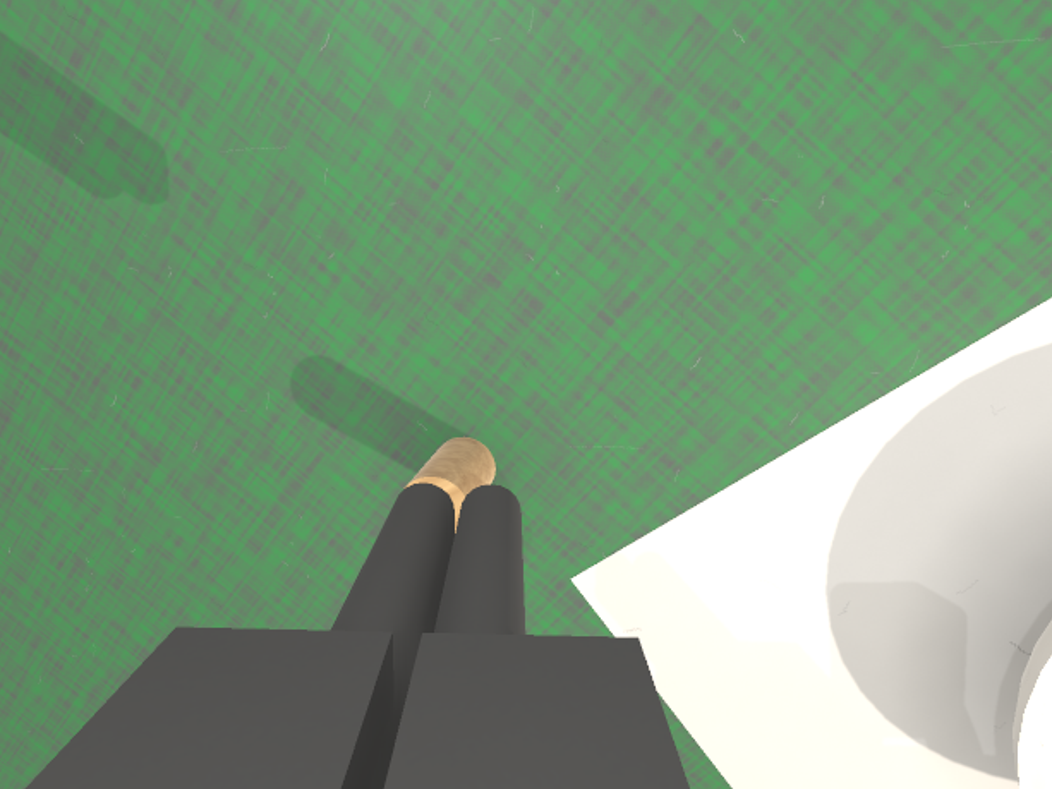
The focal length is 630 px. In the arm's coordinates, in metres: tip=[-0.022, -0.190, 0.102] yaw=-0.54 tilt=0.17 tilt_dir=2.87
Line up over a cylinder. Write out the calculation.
Cylinder: pixel (459, 469)
Going straight down, the gripper lands at: (528, 404)
Gap right in the picture: about -0.019 m
Gap up in the picture: about -0.016 m
Picture right, in the arm's axes = (cos(yaw), sin(yaw)) = (cos(-0.54), sin(-0.54)) = (0.858, -0.514)
Picture up, in the arm's axes = (-sin(yaw), cos(yaw)) = (0.514, 0.858)
Move = gap right * picture right + gap up * picture up = -0.019 * (0.858, -0.514) + (-0.016) * (0.514, 0.858) = (-0.025, -0.004) m
Goal = tip + move = (-0.022, -0.190) + (-0.025, -0.004) = (-0.047, -0.194) m
Length of the move = sqrt((-0.025)^2 + (-0.004)^2) = 0.025 m
Lined up already (within 0.02 m)? 0.025 >= 0.02, so no
